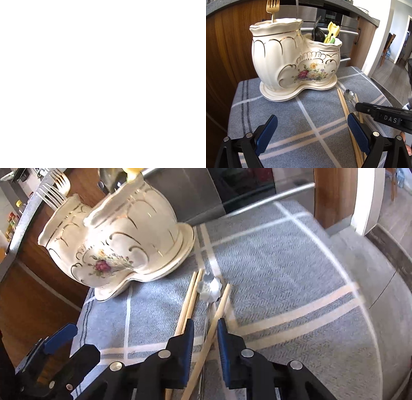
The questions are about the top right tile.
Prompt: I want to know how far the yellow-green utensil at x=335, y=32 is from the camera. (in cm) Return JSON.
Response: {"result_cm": 17.2}

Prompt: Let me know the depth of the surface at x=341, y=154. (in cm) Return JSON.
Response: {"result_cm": 11.7}

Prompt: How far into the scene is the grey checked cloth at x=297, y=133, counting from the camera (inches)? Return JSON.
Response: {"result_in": 5.7}

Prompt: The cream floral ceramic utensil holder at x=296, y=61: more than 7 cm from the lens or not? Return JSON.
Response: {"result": true}

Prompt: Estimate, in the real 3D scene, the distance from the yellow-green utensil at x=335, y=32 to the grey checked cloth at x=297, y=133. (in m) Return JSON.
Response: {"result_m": 0.211}

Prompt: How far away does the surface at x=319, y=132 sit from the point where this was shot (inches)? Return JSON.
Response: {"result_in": 5.9}

